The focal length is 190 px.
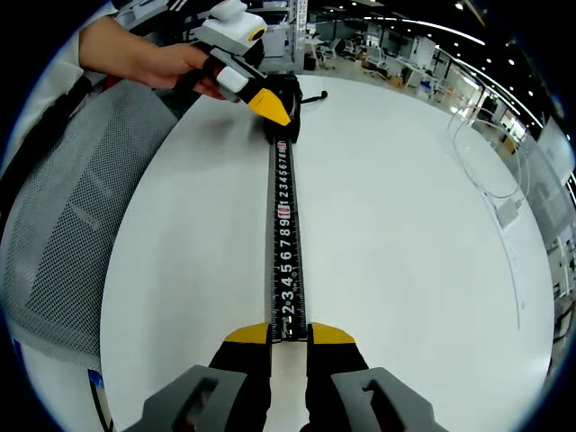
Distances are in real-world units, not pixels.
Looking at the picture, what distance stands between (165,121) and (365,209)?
1.262 feet

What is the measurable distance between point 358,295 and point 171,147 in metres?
0.324

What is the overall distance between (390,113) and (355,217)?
1.050 ft

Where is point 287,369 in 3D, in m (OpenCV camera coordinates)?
(-0.003, 0.102, 0.112)

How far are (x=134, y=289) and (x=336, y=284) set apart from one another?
0.186 m

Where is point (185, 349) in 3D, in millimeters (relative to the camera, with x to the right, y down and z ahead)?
(-83, 95, 112)

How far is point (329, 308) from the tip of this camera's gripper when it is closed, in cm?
2.8

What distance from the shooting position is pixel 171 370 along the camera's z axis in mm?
100

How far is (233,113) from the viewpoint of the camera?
0.291m

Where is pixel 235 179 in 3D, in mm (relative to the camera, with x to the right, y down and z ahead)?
(-61, -54, 196)

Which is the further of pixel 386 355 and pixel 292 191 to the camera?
pixel 292 191

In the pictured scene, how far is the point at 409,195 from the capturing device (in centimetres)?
19.6

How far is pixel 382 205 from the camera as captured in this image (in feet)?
0.609

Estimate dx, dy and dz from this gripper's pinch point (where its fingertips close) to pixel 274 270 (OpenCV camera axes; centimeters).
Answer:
(-1.5, -3.4, 0.2)

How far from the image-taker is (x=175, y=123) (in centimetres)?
29.3

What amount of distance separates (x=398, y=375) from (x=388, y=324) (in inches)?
2.00

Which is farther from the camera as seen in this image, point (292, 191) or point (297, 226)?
point (292, 191)

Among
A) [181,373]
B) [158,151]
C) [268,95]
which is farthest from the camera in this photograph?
[158,151]

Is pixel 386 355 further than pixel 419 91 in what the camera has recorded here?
No

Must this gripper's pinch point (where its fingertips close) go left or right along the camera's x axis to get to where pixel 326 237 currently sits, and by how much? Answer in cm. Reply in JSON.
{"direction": "right", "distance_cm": 2.7}

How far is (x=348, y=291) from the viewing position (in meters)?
0.143

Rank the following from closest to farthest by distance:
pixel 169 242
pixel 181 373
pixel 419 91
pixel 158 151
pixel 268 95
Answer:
1. pixel 181 373
2. pixel 169 242
3. pixel 268 95
4. pixel 158 151
5. pixel 419 91

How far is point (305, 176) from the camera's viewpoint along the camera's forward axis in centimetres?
20.2

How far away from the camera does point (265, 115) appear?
18.9 centimetres

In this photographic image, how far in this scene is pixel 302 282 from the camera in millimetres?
126

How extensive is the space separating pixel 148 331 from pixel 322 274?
0.532 feet

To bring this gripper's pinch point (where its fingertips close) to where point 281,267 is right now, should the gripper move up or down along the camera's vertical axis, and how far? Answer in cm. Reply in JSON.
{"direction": "up", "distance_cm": 3.5}
